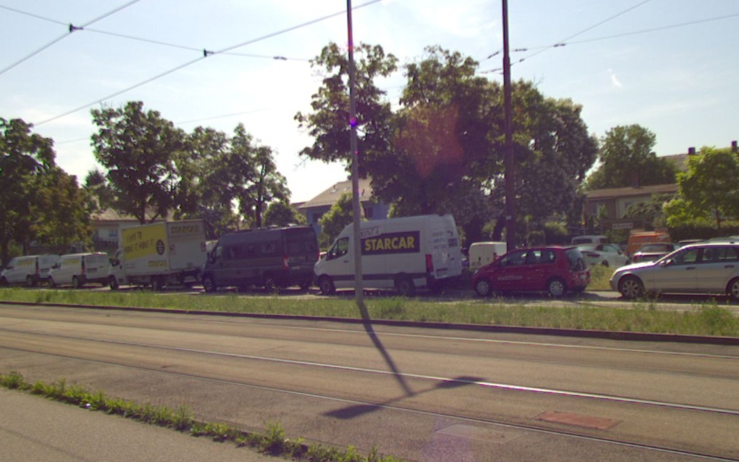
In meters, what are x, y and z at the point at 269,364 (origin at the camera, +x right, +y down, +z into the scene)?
(-1.43, 1.85, 9.86)

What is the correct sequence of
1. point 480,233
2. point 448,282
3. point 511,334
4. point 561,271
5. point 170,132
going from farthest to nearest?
point 480,233
point 170,132
point 448,282
point 561,271
point 511,334

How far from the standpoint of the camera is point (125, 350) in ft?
39.3

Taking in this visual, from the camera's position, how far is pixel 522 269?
20678 mm

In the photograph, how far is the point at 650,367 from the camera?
8273 mm

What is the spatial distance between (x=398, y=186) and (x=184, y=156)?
16428mm

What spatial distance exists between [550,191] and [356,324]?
36.2 m

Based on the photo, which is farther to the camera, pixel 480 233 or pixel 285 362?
pixel 480 233

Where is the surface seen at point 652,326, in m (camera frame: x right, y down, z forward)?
(4.30, 1.41, 10.55)

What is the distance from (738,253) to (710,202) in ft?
87.6

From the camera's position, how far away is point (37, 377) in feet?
30.9

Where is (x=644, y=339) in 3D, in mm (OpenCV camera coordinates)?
(4101, 1570, 10357)

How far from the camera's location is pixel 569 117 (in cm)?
5130

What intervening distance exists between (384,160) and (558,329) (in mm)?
14664

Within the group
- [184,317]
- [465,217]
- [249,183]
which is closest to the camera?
[184,317]

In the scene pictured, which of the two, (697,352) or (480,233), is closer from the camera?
(697,352)

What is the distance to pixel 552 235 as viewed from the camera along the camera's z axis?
236 feet

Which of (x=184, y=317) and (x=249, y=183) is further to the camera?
(x=249, y=183)

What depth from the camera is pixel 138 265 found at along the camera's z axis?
111 ft

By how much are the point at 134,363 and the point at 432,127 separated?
1848cm

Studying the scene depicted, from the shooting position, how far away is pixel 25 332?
16.3 meters

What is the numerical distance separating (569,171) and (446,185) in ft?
85.7

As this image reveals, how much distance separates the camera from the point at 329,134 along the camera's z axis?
2448cm
